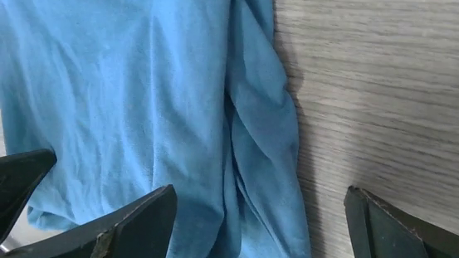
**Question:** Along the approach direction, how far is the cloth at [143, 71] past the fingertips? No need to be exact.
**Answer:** approx. 6 cm

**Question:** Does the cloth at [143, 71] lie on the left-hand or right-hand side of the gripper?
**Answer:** left

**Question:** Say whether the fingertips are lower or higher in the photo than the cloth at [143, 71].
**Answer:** lower

